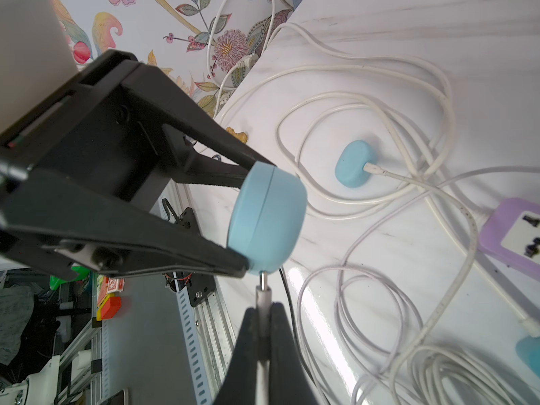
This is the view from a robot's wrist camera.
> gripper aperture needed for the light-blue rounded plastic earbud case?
About 2.6 centimetres.
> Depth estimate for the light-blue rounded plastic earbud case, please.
Roughly 8.1 centimetres from the viewpoint.
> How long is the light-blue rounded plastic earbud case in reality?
It's 3.9 centimetres long.
